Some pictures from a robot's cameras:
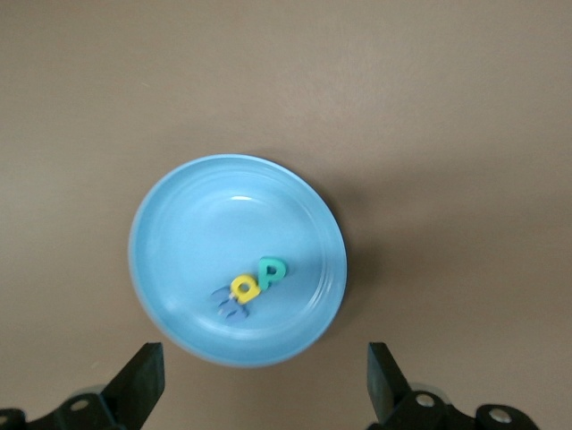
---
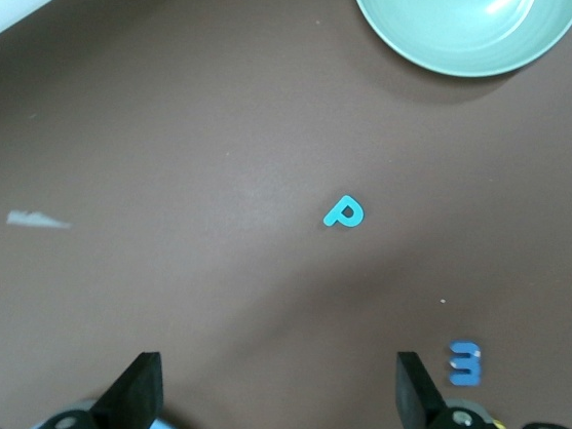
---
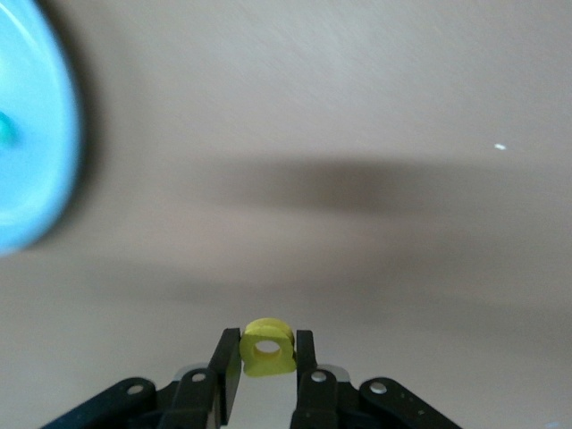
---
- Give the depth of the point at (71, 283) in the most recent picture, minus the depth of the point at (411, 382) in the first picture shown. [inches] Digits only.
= -3.3
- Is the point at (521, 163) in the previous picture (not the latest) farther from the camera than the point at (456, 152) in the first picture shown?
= Yes
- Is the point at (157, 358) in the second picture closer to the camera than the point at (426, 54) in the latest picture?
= Yes
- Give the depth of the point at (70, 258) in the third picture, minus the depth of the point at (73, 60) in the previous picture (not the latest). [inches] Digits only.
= -4.1
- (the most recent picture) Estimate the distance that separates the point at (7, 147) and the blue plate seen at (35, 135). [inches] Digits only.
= 0.9
